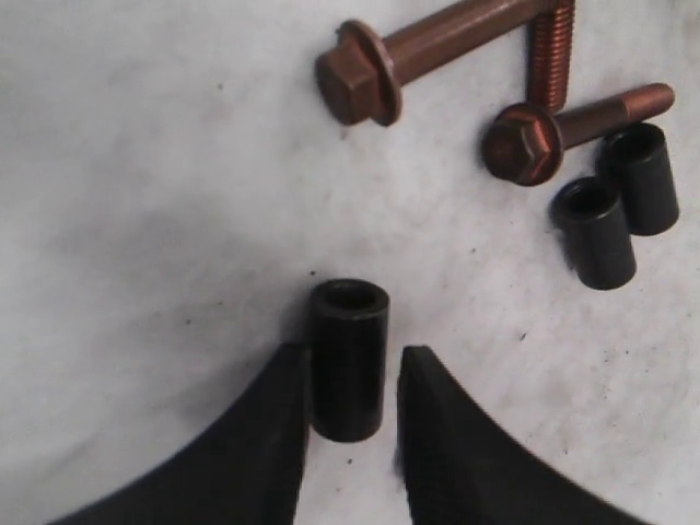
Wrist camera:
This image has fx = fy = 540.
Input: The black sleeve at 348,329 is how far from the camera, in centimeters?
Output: 11.1 centimeters, roughly.
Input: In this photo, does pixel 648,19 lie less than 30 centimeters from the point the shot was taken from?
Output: Yes
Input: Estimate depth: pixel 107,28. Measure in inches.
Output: Pixel 107,28 sits about 3.2 inches away.
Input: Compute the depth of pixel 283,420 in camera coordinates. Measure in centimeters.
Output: About 8.7 centimeters from the camera.
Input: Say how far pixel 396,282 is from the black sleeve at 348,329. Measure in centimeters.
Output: I get 2.9 centimeters.
